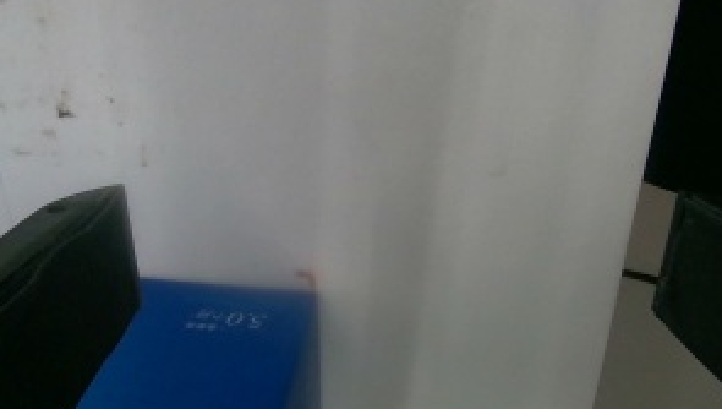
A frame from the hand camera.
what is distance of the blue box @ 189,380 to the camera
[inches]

approx. 7.9 in

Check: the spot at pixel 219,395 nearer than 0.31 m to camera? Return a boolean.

true

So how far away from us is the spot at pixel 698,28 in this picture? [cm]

approx. 31.9 cm

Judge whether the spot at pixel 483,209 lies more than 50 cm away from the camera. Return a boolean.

false

